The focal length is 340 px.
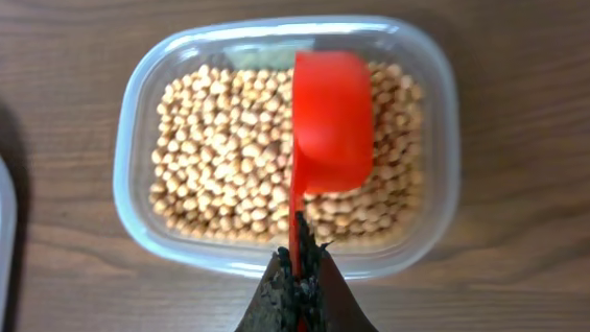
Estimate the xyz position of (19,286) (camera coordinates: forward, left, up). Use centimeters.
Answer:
(25.2, 20.8, -9.1)

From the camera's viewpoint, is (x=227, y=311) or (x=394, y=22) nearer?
(x=394, y=22)

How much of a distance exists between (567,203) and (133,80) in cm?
24.7

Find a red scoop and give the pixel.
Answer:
(328,116)

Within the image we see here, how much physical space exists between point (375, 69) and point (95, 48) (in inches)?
9.06

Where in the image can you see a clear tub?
(128, 185)

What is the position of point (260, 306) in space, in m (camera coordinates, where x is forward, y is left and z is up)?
(0.072, 0.007, -0.030)

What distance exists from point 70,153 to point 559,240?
0.334m

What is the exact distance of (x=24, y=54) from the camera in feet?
0.928

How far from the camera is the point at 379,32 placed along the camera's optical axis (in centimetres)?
15.1

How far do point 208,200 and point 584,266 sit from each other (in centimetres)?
20.6

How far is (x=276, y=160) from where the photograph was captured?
0.169 meters

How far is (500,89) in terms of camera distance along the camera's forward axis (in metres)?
0.207

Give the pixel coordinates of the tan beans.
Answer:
[222,152]

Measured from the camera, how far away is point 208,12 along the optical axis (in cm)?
25.4

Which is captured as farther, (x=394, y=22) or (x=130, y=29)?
(x=130, y=29)

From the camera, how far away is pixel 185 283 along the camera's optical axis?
0.749 feet

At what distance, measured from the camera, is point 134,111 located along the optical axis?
0.171 m

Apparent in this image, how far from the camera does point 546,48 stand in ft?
0.674

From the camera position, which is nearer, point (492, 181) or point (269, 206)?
point (269, 206)
